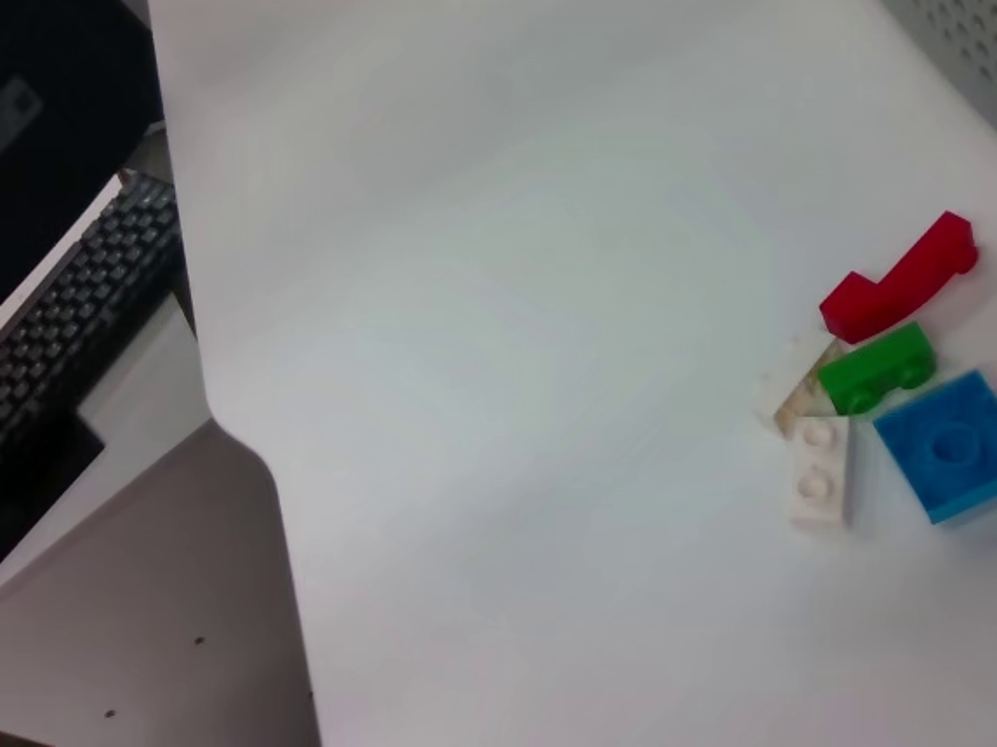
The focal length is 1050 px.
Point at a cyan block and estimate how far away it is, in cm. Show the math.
Position in the image: (956, 442)
Endpoints: (931, 391), (985, 500)
Apparent size = √((985 - 931)² + (500 - 391)²) = 122 px
Actual size ≈ 3.3 cm
Depth = focal length × actual size / apparent size = 1050 × 3.3 / 122 = 28.4 cm
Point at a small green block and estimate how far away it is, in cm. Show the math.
Position in the image: (897, 360)
Endpoints: (829, 395), (929, 347)
Apparent size = √((929 - 829)² + (395 - 347)²) = 111 px
Actual size ≈ 3.1 cm
Depth = focal length × actual size / apparent size = 1050 × 3.1 / 111 = 29.3 cm
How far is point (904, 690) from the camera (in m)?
0.270
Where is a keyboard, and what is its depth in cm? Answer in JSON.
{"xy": [117, 273], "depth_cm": 83.9}
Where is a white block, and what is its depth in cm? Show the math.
Position in the image: (820, 442)
Endpoints: (817, 525), (820, 420)
Apparent size = √((820 - 817)² + (525 - 420)²) = 105 px
Actual size ≈ 3.1 cm
Depth = focal length × actual size / apparent size = 1050 × 3.1 / 105 = 31.0 cm
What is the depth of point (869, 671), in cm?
27.6
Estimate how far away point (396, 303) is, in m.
0.422
